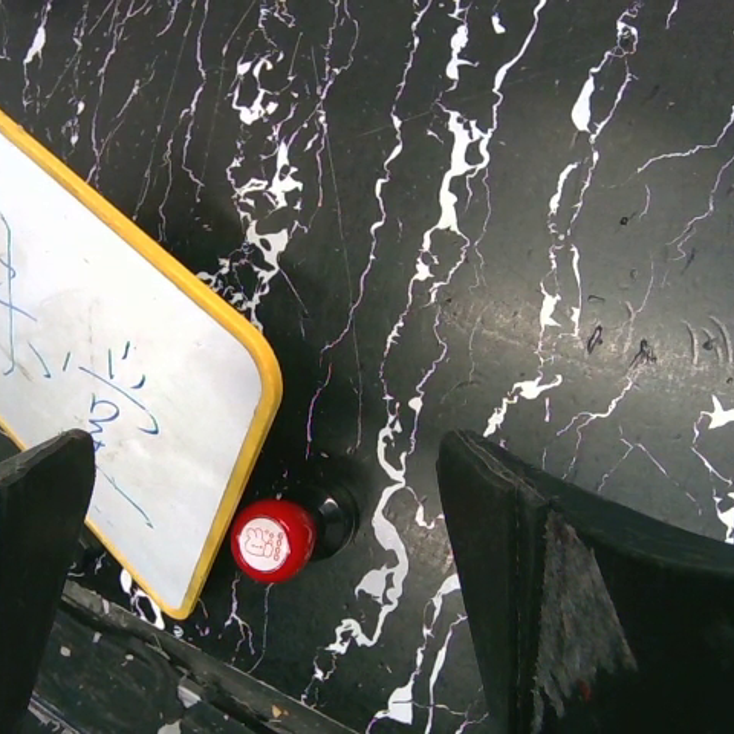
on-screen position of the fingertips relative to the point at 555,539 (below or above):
above
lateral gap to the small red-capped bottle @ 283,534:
right by 2 mm
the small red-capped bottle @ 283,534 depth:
256 mm
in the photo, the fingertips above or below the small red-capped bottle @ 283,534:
above
